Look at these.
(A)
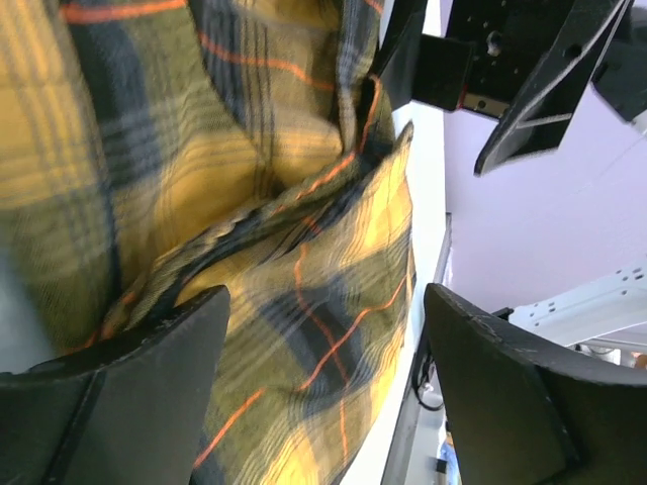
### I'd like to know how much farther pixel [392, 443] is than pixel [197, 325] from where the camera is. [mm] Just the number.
344

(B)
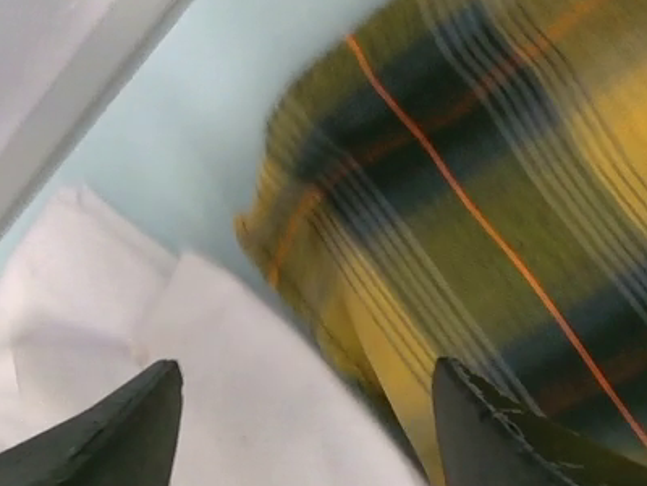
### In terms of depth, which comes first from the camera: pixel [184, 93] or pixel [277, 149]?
pixel [277, 149]

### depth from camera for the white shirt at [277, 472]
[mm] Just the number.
227

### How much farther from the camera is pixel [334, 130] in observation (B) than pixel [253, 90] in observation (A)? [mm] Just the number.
73

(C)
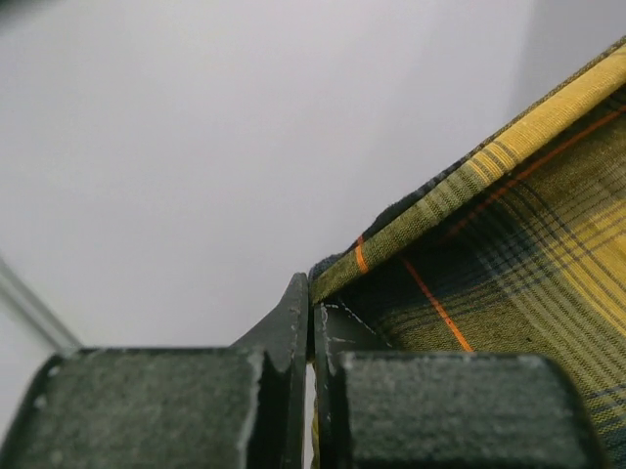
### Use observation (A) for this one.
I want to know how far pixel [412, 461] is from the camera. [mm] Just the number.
588

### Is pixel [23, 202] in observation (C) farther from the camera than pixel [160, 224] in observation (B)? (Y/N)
Y

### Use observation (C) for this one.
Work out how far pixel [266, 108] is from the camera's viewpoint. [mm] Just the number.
506

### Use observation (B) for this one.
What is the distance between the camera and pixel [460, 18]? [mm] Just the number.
209

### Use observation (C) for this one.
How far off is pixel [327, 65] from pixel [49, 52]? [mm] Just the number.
375

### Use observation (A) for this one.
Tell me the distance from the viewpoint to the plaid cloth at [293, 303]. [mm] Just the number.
182

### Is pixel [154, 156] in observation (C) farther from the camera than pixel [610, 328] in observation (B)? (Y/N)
Y

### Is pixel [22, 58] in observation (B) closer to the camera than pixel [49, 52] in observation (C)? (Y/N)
Y

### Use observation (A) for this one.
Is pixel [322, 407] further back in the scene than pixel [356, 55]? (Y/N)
Y

